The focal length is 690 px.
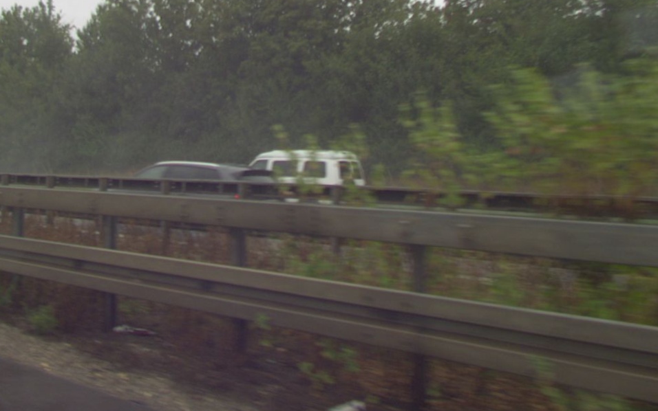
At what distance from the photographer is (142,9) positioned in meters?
39.4

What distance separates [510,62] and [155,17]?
850 inches

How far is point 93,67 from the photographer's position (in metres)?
43.3

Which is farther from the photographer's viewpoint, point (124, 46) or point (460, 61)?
point (124, 46)

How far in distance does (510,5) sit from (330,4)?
29.2ft

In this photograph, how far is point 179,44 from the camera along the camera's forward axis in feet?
131

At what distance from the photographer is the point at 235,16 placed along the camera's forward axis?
37.0m

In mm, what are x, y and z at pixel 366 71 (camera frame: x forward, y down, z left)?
(32324, -6032, -1694)

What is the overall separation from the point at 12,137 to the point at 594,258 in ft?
151

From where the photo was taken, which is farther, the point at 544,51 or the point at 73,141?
the point at 73,141

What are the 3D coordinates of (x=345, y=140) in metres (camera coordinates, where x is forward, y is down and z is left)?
(32.62, -2.96, -0.69)

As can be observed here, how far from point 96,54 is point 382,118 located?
79.1 ft

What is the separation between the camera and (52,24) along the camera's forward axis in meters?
48.7

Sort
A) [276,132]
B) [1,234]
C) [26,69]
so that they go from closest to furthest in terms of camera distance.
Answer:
[1,234], [276,132], [26,69]

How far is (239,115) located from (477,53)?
1234 cm

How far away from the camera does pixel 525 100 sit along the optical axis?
93.4 ft

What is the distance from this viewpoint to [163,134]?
40.1 m

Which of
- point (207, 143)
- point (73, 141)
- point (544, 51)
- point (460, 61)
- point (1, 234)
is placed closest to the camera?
point (1, 234)

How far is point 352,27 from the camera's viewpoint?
39594 mm

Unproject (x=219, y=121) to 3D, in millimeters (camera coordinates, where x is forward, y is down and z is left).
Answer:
(37338, -4499, 5985)

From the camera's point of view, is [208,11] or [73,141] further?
[73,141]

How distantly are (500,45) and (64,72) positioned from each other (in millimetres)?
32298

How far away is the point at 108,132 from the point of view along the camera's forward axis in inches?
1632
